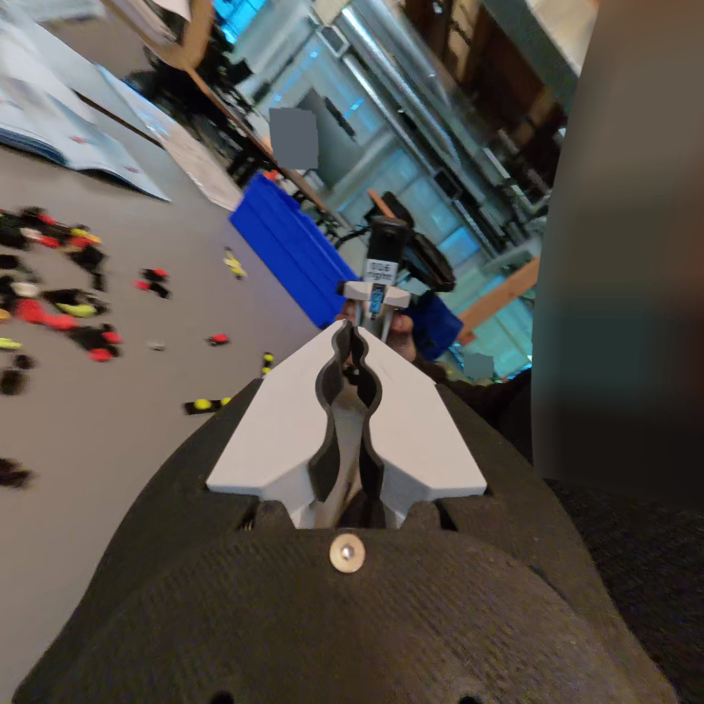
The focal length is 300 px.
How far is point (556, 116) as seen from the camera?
306.8 cm

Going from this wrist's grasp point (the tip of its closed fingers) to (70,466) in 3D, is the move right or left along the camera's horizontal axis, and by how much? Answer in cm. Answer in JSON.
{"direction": "left", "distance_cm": 13.5}

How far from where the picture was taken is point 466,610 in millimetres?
44

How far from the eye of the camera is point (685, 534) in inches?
5.65

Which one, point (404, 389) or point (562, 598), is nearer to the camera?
point (562, 598)

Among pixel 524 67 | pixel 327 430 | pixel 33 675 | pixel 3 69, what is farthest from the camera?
pixel 524 67

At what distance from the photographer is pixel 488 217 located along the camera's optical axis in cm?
491.6

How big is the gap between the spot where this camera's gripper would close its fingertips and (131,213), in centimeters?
31.8

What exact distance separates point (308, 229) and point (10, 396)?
2.205 feet

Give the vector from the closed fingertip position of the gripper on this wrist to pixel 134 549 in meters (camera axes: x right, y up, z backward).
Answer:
(-0.040, -0.051, 0.099)

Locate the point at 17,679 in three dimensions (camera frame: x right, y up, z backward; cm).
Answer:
(-10.9, -10.7, -9.6)

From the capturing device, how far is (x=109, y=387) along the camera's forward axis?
0.181 m

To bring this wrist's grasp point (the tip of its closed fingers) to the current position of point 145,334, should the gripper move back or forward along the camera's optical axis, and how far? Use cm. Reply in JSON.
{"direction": "forward", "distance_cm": 7.5}

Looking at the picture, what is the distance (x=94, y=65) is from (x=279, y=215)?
0.398 metres

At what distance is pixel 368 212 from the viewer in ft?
6.466

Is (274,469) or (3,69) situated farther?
(3,69)

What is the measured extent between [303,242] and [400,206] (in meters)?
1.473

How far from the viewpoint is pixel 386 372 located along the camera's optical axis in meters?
0.099

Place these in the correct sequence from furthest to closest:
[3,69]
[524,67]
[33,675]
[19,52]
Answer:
[524,67], [19,52], [3,69], [33,675]

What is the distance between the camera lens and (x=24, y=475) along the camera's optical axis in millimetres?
125

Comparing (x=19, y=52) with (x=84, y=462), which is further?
(x=19, y=52)

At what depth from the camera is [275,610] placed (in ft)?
0.144

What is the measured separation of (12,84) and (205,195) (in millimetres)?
267

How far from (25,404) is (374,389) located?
0.566 ft

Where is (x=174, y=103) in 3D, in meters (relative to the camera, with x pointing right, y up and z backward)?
(-1.543, 2.157, -2.565)

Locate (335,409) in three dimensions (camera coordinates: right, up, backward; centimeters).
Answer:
(-2.3, -7.9, -41.0)

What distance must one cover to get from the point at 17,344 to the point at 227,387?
0.130 meters
